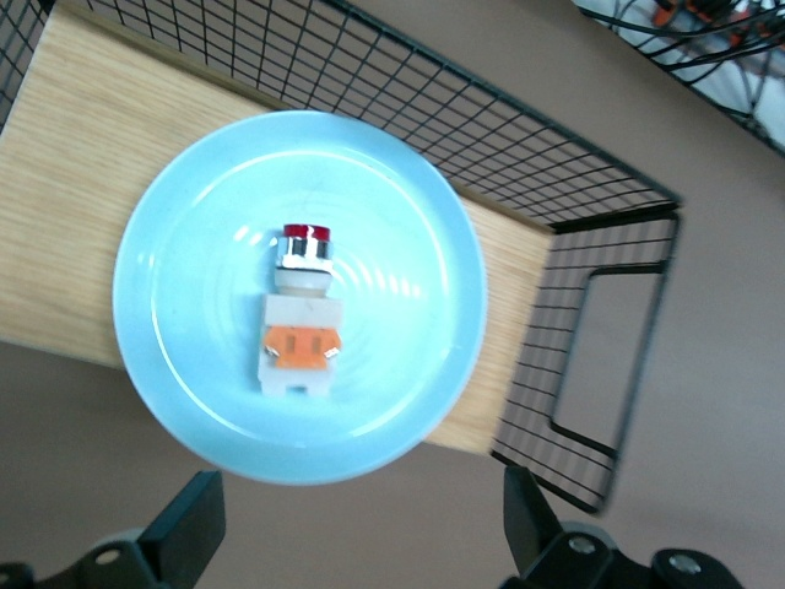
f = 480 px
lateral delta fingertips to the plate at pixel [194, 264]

Probably 3.4 in left.

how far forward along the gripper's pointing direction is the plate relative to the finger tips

I'd say 2.8 in.

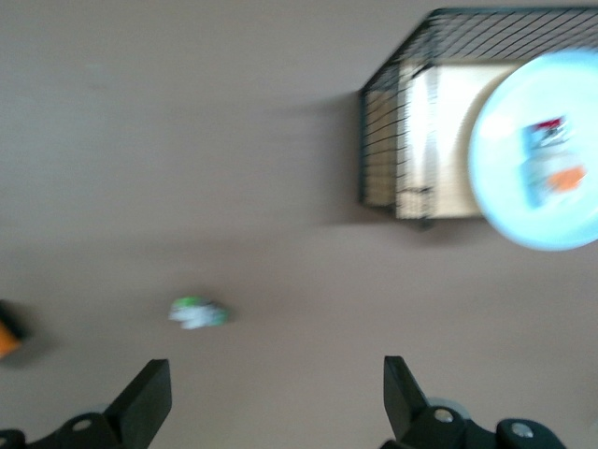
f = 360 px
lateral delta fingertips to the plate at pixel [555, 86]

Probably 9.8 in right.

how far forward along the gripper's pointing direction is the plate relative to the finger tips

I'd say 7.6 in.

